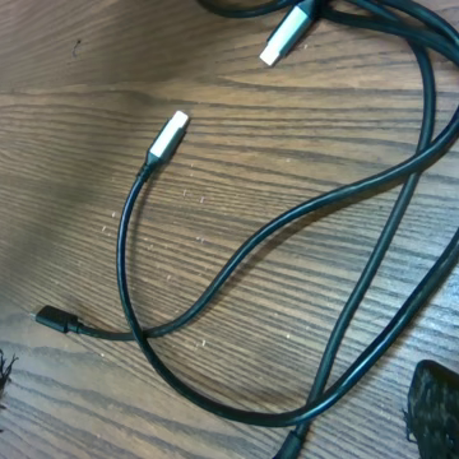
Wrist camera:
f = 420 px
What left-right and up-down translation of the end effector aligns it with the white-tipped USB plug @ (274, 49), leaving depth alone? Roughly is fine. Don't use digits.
Right by three centimetres and up by seven centimetres
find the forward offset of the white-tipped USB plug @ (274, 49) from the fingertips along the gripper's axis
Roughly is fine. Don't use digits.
Fifteen centimetres
